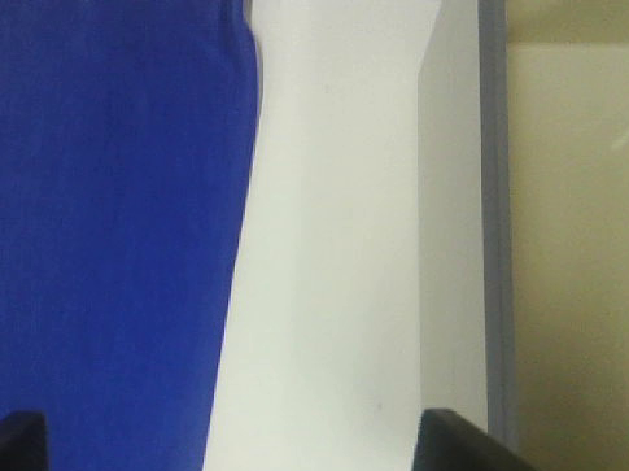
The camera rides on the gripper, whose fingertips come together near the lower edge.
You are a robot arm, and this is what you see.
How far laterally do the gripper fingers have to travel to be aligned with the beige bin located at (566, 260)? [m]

0.234 m right

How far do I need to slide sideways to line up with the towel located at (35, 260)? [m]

0.132 m left

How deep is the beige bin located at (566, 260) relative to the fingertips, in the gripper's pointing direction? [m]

0.312 m

